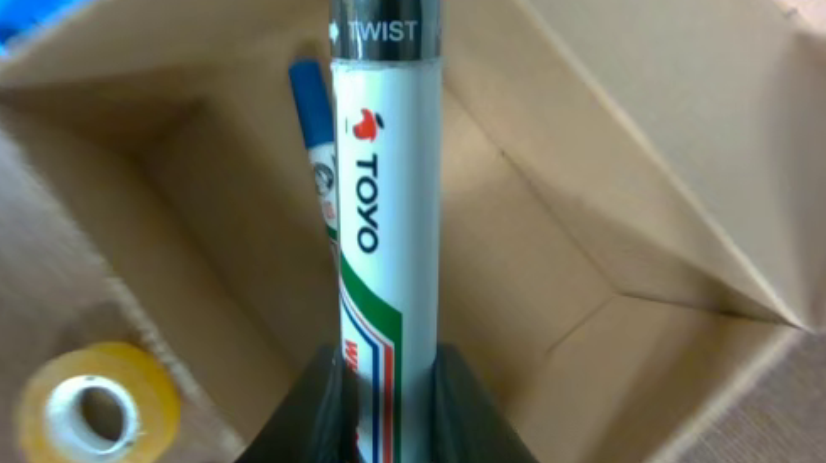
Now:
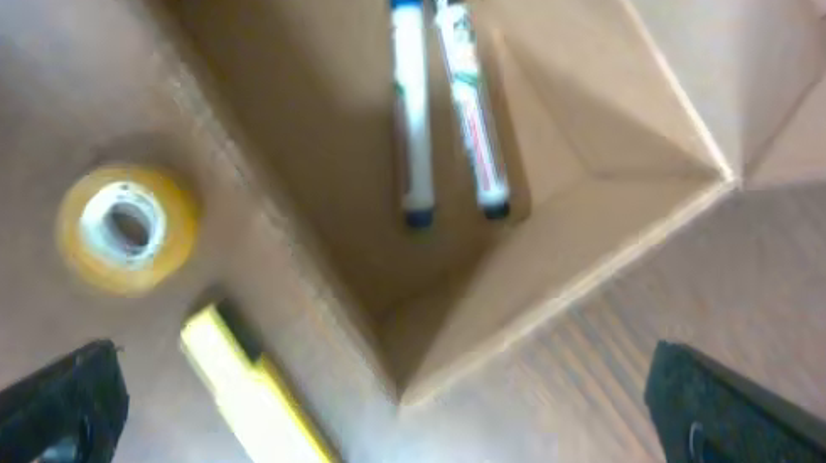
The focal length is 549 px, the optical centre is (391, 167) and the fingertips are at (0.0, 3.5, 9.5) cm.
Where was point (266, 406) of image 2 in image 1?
out of view
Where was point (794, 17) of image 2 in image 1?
[825, 100]
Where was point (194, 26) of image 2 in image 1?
[162, 179]
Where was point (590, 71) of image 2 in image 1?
[602, 194]
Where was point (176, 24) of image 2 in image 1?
[134, 187]
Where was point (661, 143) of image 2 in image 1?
[698, 275]
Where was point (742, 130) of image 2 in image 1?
[798, 261]
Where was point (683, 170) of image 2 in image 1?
[731, 307]
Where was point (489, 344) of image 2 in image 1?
out of view
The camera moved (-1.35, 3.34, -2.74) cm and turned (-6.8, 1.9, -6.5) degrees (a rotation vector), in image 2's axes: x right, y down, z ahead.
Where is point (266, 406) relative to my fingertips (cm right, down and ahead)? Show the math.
Same point in image 1: out of view, so can't triangulate
Depth ≈ 25.6 cm
Right of the camera = (x − centre x) × depth / focal length = (266 − 391) × 25.6 / 549 = -5.8 cm
Down from the camera = (y − centre y) × depth / focal length = (406 − 167) × 25.6 / 549 = 11.1 cm
From the fingertips = (right, down, depth) − fingertips = (-5.8, 11.1, 25.6) − (0.0, 3.5, 9.5) = (-5.8, 7.6, 16.1) cm
Between the fingers? no
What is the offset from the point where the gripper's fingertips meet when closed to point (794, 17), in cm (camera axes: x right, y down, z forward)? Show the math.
Same point in image 1: (825, 100)
Lens distortion: small
Without the rotation = (825, 100) rotated by (6.8, -1.9, 6.5) degrees = (811, 84)
Disparity in y = 84 − 17 = 67 px
Pixels from centre = 84 − 167 = -83 px
Depth = (focal length × move down − pixels from centre × move ahead) / disparity = (549 × 3.34 − (-83) × (-2.74)) / 67 = (1833.66 − 227.42) / 67 = 1606.24 / 67 = 24.0 cm
Right of the camera ≈ 17.9 cm
Down from the camera ≈ -6.6 cm
From the fingertips = (right, down, depth) − fingertips = (17.9, -6.6, 24.0) − (0.0, 3.5, 9.5) = (17.9, -10.1, 14.5) cm
Between the fingers? no
